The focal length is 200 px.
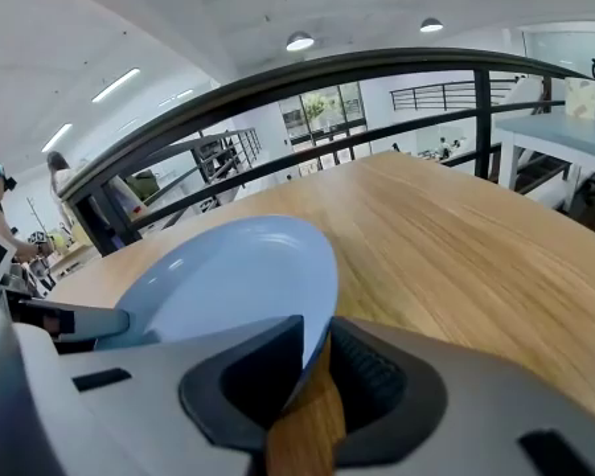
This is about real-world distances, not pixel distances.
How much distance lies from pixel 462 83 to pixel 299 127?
4901 mm

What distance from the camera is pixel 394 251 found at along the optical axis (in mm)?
174

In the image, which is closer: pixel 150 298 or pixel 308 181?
pixel 150 298

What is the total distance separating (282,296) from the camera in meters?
0.158

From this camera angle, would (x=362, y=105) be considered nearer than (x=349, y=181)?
No

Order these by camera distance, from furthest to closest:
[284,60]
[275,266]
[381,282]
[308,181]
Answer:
[284,60] > [308,181] > [275,266] > [381,282]

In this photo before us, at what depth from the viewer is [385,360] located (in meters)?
0.065

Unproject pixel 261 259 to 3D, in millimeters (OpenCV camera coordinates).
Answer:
(-35, 21, 194)

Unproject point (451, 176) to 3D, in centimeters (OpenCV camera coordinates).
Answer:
(23.6, -9.2, 24.5)

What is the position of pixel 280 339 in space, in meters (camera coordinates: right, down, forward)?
(-0.008, 0.046, 0.087)

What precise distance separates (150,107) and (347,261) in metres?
5.652

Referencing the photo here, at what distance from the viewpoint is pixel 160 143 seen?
0.444 m

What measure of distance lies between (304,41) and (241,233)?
4.069 meters

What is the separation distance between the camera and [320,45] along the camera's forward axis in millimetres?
4026

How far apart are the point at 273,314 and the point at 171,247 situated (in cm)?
29.5

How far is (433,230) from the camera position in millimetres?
175

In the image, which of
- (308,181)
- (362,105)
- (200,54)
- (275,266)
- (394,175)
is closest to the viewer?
(275,266)

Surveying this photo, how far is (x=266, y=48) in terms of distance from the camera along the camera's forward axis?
12.501 ft

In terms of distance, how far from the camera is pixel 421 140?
475.0cm

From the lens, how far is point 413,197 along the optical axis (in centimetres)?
23.3

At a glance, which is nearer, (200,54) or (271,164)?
(271,164)

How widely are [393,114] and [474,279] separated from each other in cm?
783.2

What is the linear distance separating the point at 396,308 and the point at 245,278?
0.133 meters
